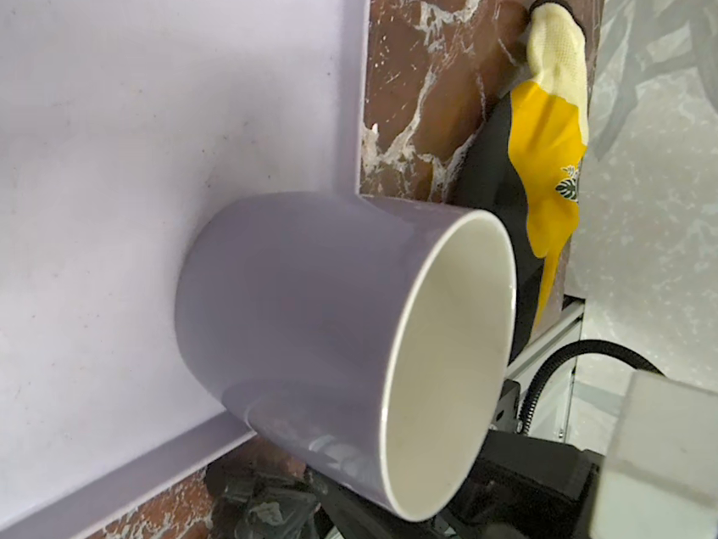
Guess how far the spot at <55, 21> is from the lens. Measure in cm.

The depth is 13.8cm.

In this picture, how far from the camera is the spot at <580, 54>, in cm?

That's 44.2cm.

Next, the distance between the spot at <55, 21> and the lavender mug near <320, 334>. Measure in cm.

10.9cm

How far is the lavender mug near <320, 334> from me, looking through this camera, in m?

The depth is 0.163m.

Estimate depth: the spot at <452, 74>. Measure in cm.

Looks like 35.8cm.

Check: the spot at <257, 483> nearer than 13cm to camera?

Nope.

